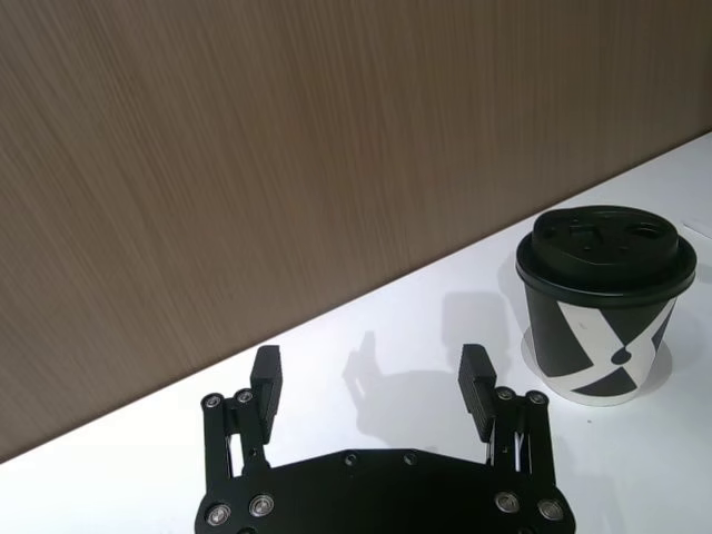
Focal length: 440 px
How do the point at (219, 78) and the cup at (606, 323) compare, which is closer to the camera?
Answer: The nearer one is the cup at (606, 323).
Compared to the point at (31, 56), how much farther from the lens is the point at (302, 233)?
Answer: Estimated 0.126 m.
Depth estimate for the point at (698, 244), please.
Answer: Around 0.388 m.
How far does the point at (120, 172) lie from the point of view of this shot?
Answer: The point at (120, 172) sits about 0.301 m away.
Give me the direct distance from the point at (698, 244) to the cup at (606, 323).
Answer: Roughly 0.246 m in a straight line.
